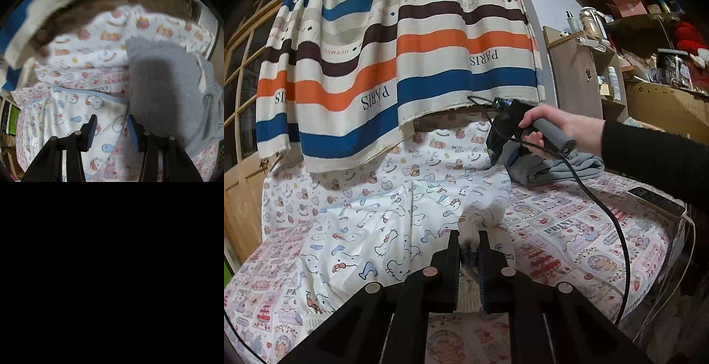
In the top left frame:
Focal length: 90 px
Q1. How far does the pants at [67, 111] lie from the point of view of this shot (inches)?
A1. 8.3 inches

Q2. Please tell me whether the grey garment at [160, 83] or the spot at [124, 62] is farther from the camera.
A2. the spot at [124, 62]

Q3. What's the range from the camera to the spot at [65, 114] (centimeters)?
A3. 21.0 centimeters

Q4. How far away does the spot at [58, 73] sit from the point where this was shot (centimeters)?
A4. 24.4 centimeters

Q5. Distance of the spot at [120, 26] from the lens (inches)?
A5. 5.3 inches

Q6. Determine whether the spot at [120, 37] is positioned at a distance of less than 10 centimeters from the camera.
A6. no

